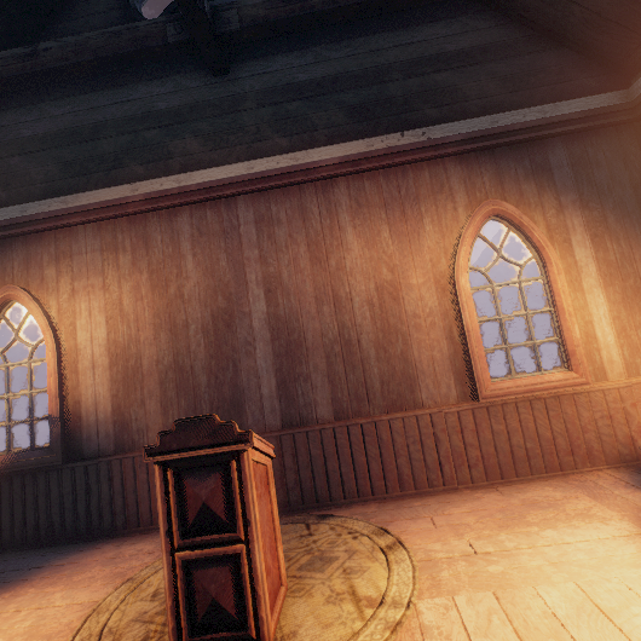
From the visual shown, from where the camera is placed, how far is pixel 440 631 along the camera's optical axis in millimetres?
2232

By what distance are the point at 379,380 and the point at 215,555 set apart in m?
2.53

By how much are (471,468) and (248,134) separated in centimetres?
479

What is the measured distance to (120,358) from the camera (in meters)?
4.74

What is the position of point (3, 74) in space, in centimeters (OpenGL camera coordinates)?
(-393, 305, -464)

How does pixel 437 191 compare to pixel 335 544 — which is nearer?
pixel 335 544

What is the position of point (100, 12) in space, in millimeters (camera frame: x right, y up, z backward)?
(-3110, 4367, -5262)

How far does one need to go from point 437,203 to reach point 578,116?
75.8 inches

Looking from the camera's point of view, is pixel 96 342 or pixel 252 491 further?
pixel 96 342

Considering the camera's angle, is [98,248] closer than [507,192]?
No

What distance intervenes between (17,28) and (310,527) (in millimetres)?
7281

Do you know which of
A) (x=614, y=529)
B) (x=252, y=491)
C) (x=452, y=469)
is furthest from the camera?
(x=452, y=469)

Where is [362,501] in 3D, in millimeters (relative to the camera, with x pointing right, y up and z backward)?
(454, -1950, -4312)

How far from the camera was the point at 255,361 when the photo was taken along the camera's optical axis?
181 inches

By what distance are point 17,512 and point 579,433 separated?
638 cm

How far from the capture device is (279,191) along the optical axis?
187 inches

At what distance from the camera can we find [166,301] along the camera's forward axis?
4750mm

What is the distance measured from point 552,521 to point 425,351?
1.89 meters

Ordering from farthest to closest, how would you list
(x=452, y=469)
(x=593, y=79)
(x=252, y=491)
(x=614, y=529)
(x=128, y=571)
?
(x=593, y=79) → (x=452, y=469) → (x=128, y=571) → (x=614, y=529) → (x=252, y=491)

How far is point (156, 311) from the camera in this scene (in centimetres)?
475

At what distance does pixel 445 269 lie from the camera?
4.49 m

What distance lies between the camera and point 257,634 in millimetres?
2341

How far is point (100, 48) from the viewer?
4.56 metres
